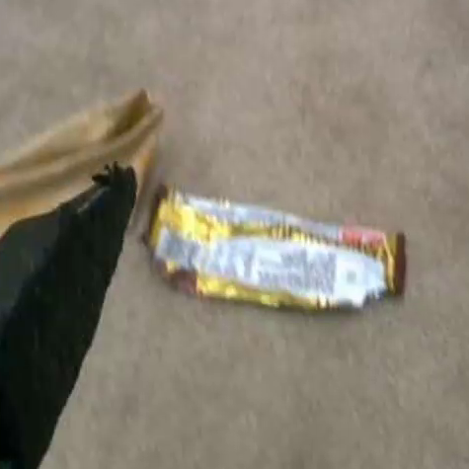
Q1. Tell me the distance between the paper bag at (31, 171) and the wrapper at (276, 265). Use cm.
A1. approx. 20.4 centimeters

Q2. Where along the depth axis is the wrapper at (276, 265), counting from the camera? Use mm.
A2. approx. 377 millimeters

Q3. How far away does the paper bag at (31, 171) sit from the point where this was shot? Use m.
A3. approx. 0.384 meters

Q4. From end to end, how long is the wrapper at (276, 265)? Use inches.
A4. approx. 8.0 inches

